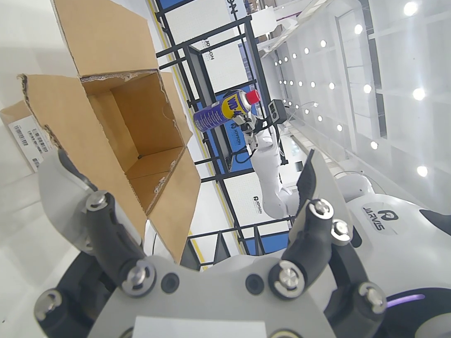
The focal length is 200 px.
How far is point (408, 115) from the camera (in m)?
3.810
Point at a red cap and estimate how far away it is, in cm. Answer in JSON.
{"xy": [253, 98], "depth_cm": 51.6}
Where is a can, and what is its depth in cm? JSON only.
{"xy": [237, 103], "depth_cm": 51.8}
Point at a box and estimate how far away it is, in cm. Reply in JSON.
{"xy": [119, 122], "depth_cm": 55.7}
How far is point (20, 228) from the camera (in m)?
0.272
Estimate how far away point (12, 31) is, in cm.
32.4
